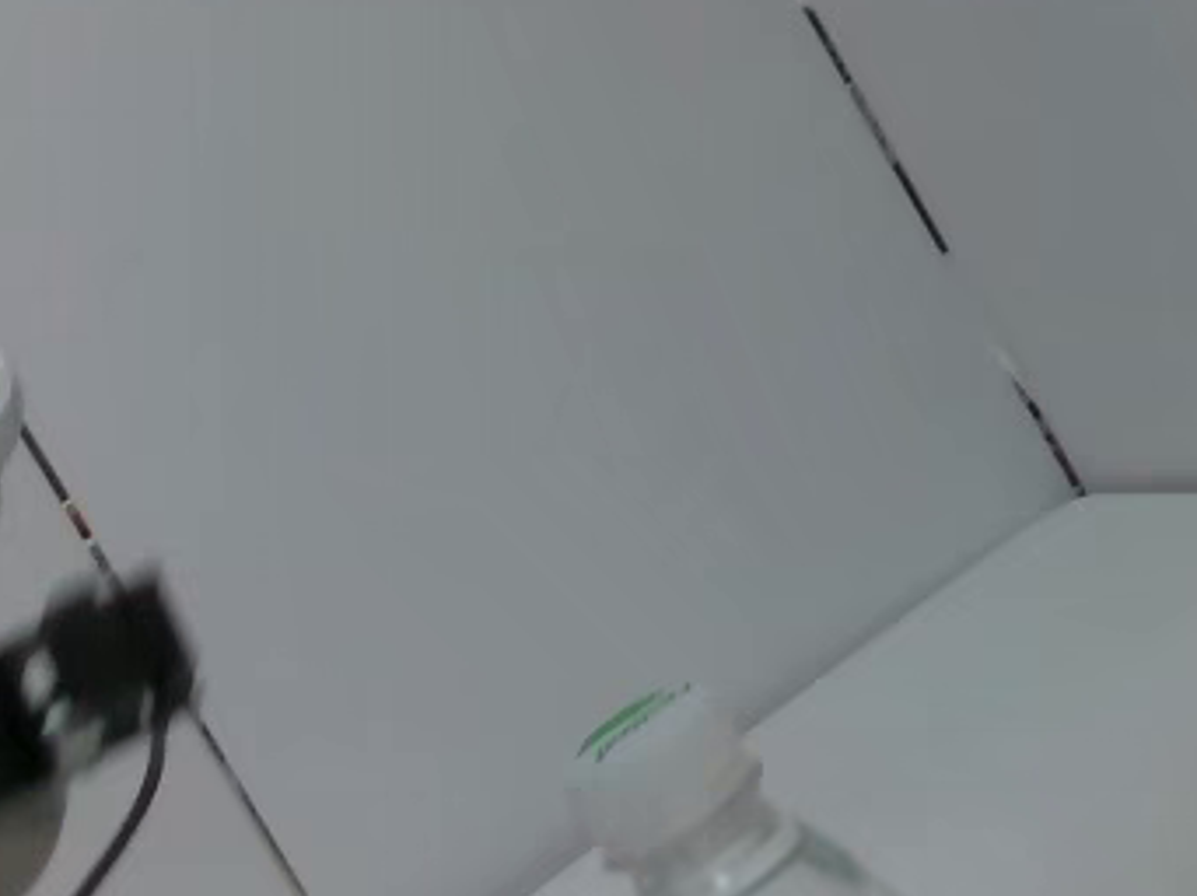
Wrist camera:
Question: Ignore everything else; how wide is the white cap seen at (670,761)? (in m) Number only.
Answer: 0.032

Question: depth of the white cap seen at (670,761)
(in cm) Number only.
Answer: 37.4

